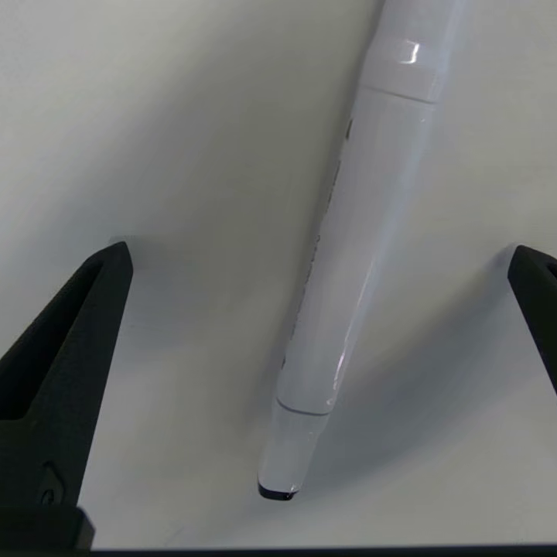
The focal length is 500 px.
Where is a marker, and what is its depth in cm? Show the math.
Pixel: (348, 255)
Edge pixels: (317, 236), (387, 255)
Size in the image = √((387 - 317)² + (255 - 236)²) = 73 px
True size ≈ 1.7 cm
Depth = focal length · true size / size in the image = 500 · 1.7 / 73 = 11.6 cm
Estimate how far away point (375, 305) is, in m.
0.136
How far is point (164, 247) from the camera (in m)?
0.127
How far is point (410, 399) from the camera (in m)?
0.150
